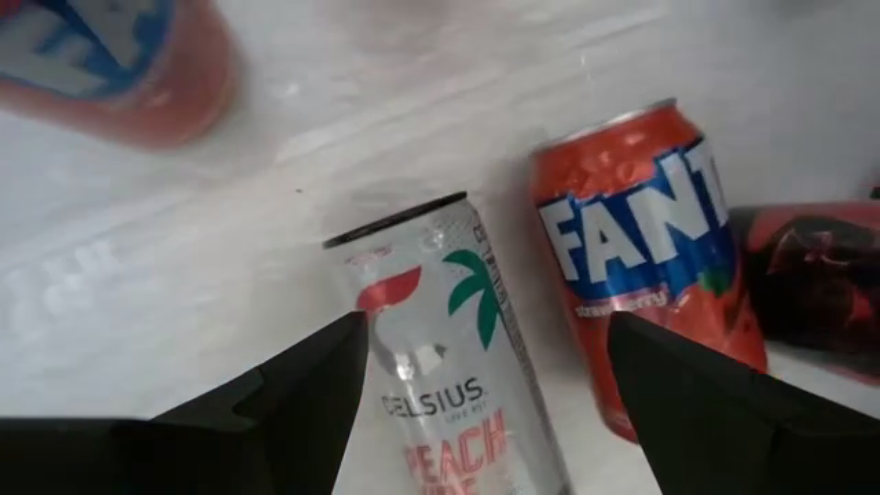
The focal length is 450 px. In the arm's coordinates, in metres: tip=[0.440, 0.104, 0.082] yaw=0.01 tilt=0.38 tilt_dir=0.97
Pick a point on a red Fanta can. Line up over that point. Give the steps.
Red Fanta can: at (646, 275)
Where the gripper would land: (457, 311)
Error right in the picture ≈ 0.061 m
Error up in the picture ≈ 0.009 m
Picture right, in the arm's axes = (cos(yaw), sin(yaw)) = (cos(0.01), sin(0.01)) = (1.000, 0.010)
Picture up, in the arm's axes = (-sin(yaw), cos(yaw)) = (-0.010, 1.000)
Move = error right · picture right + error up · picture up = 0.061 · (1.000, 0.010) + 0.009 · (-0.010, 1.000) = (0.061, 0.010) m
New position = tip + move = (0.440, 0.104) + (0.061, 0.010) = (0.501, 0.114) m
Length of the move = √(0.061² + 0.010²) = 0.062 m
Lined up to begin with (within 0.02 m)? 0.062 ≥ 0.02, so no
